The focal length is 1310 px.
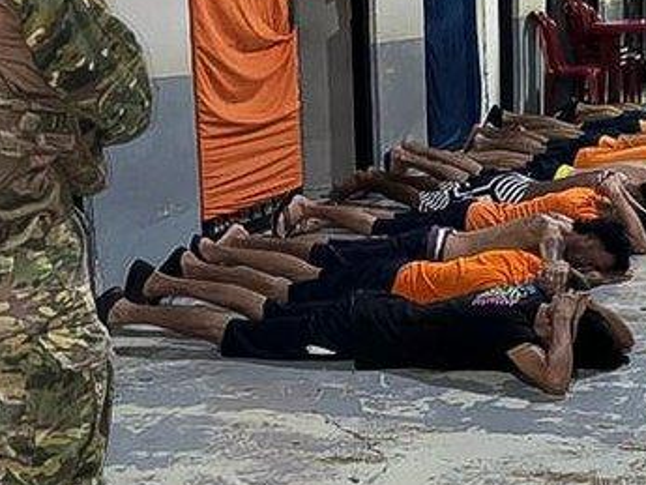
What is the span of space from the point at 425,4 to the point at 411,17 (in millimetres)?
289

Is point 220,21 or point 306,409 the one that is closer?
point 306,409

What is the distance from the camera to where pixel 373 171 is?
20.7 ft

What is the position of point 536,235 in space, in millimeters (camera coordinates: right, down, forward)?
(733, -24, 4476)

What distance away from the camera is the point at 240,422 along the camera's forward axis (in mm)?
3628

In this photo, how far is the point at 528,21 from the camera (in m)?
9.40

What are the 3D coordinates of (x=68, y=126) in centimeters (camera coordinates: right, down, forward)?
(-37, -17, 200)

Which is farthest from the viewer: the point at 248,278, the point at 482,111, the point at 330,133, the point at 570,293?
the point at 482,111

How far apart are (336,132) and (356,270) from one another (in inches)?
112

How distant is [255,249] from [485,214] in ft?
2.90

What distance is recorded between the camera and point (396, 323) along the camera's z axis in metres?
3.87

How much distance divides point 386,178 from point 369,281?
1.86 meters

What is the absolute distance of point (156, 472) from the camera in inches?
131

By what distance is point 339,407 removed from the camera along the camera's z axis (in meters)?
3.69

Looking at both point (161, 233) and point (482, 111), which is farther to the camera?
point (482, 111)

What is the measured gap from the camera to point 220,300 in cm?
448

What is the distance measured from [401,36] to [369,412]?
4004 mm

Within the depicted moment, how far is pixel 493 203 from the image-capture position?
5.18 m

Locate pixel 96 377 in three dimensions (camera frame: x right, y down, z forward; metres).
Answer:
(-0.33, 0.20, 2.05)

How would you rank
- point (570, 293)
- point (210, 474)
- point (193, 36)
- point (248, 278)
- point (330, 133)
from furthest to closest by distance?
1. point (330, 133)
2. point (193, 36)
3. point (248, 278)
4. point (570, 293)
5. point (210, 474)

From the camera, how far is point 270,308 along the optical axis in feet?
14.1

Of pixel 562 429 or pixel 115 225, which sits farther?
pixel 115 225

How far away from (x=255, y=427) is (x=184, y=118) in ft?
7.12
